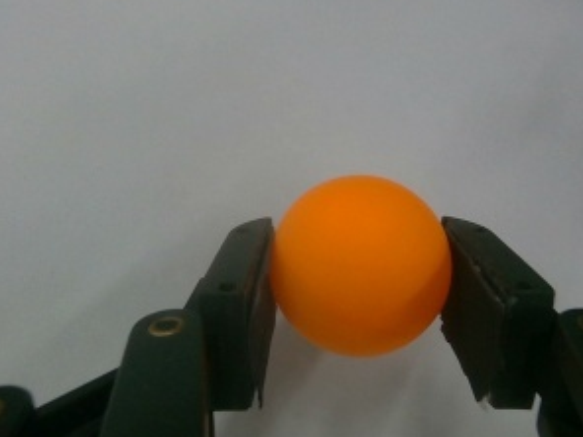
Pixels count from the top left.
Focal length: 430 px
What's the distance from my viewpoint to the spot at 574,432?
Approx. 2.4 inches
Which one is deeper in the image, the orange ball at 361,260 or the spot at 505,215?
The spot at 505,215
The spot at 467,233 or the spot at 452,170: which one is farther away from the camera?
The spot at 452,170
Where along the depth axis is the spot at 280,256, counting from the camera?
Approx. 3.1 inches
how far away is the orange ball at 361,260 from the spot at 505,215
Approx. 4.7 inches
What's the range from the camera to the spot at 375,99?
Approx. 7.3 inches
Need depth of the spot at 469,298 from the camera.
Approx. 3.0 inches
